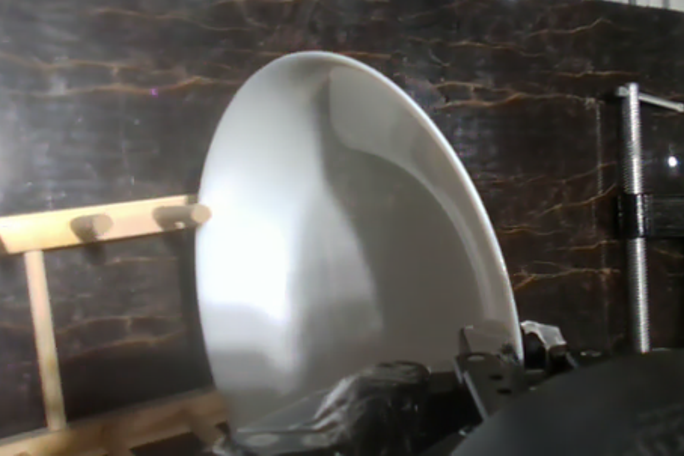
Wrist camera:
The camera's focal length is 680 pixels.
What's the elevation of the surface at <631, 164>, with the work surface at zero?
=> 1.8 cm.
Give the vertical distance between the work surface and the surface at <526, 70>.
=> 0.0 cm.
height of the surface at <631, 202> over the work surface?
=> 2.0 cm.
